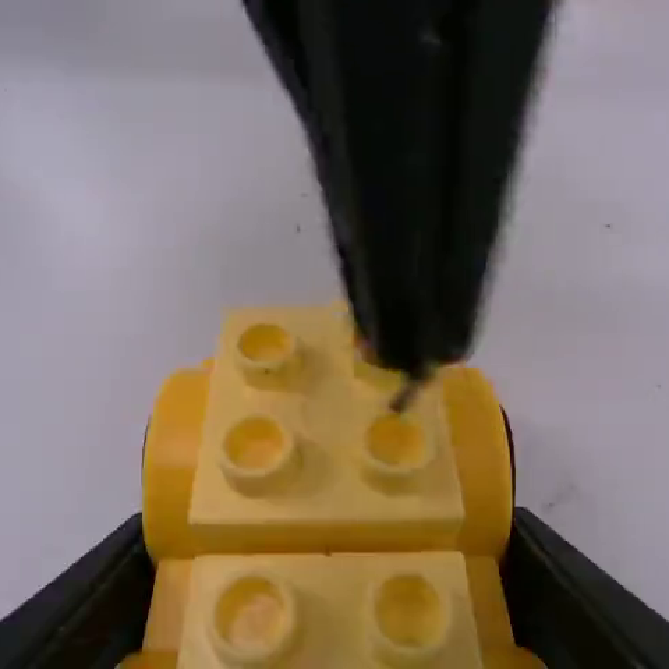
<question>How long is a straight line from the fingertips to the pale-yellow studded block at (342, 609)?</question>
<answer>1.4 inches</answer>
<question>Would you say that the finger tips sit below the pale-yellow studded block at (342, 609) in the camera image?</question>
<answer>no</answer>
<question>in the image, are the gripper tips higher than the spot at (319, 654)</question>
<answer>yes</answer>
